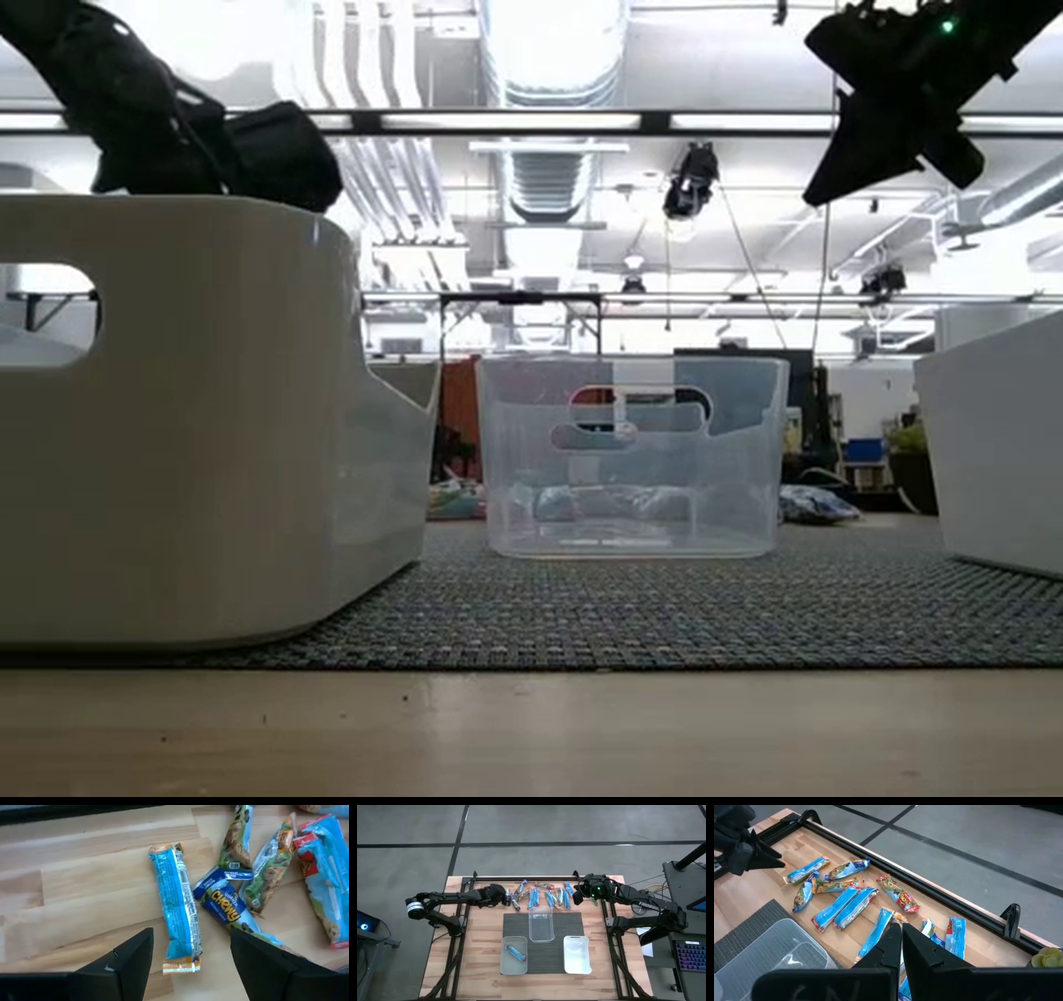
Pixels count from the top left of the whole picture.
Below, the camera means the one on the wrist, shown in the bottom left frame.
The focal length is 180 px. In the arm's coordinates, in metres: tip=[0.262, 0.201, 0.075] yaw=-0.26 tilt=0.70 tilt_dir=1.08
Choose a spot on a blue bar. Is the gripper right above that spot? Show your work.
Blue bar: pixel (177, 908)
Spot straight below the gripper: (178, 943)
Error right in the picture ≈ 0.000 m
Error up in the picture ≈ 0.033 m
Picture right, in the arm's axes = (cos(yaw), sin(yaw)) = (cos(-0.26), sin(-0.26)) = (0.966, -0.257)
Picture up, in the arm's axes = (-sin(yaw), cos(yaw)) = (0.257, 0.966)
Move = error right * picture right + error up * picture up = 0.000 * (0.966, -0.257) + 0.033 * (0.257, 0.966) = (0.008, 0.032) m
New position = tip + move = (0.262, 0.201) + (0.008, 0.032) = (0.270, 0.233) m
Distance to move = sqrt(0.008^2 + 0.032^2) = 0.033 m
Lined up (within 0.02 m)? 0.033 >= 0.02, so no
